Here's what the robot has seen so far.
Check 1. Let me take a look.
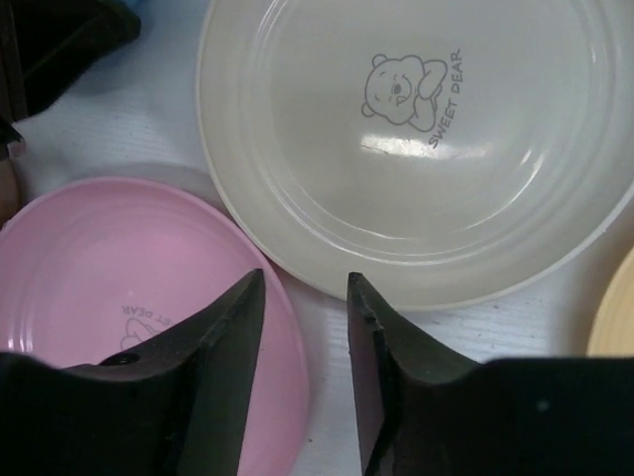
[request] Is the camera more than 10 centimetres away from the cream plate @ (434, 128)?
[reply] yes
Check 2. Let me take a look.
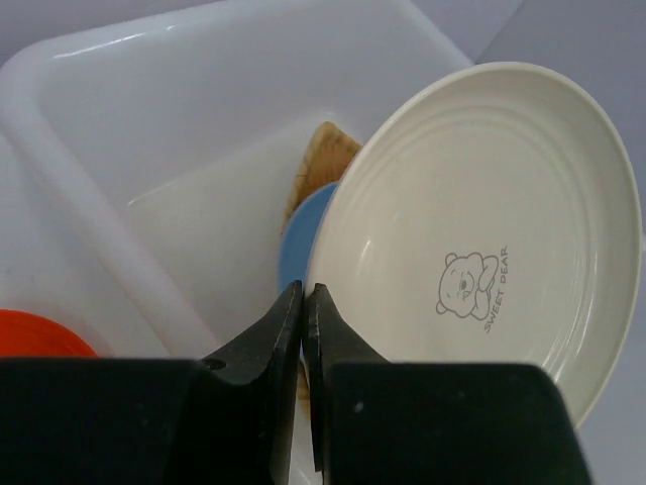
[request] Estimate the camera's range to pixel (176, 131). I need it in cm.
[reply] Approximately 30.3 centimetres.
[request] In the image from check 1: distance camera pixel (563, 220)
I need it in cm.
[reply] 19.5 centimetres, roughly.
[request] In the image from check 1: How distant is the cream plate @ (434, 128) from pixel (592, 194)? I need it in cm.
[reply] 7.7 centimetres or so.
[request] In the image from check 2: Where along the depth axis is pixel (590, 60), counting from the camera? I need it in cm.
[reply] Roughly 42.3 centimetres.
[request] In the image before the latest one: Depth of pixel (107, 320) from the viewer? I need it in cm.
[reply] About 25.3 centimetres from the camera.
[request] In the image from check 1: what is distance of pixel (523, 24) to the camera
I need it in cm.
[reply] 19.3 centimetres from the camera.
